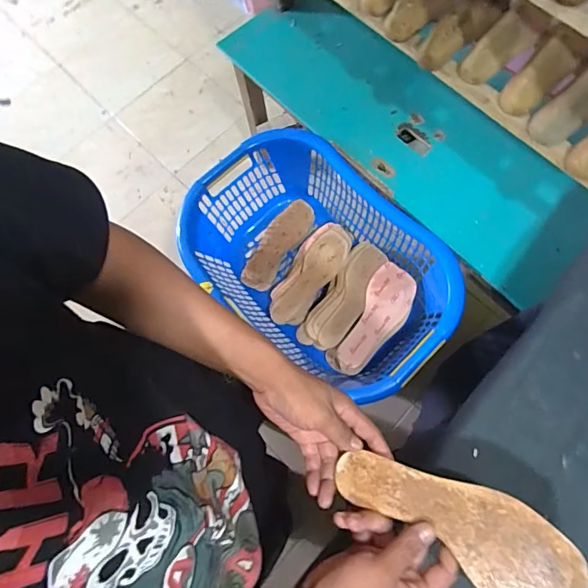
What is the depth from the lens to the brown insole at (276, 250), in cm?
111.5
